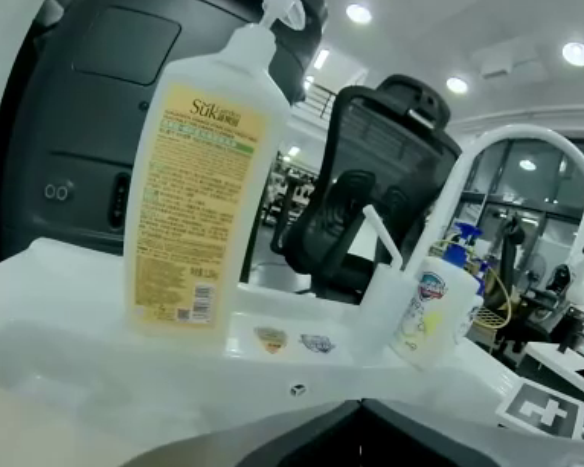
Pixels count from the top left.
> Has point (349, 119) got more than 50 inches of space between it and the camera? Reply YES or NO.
NO
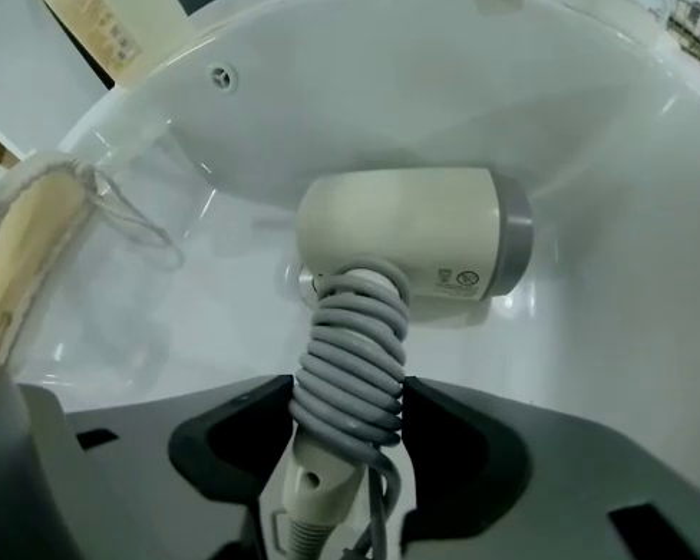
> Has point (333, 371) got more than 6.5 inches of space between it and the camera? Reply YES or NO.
NO
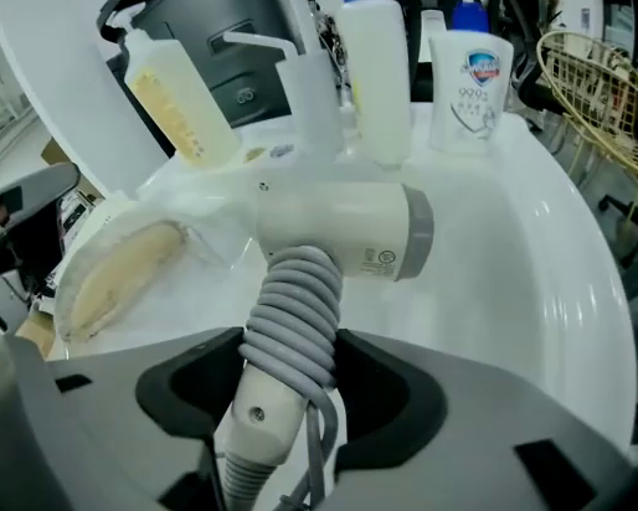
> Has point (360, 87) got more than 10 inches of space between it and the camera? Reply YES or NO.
NO
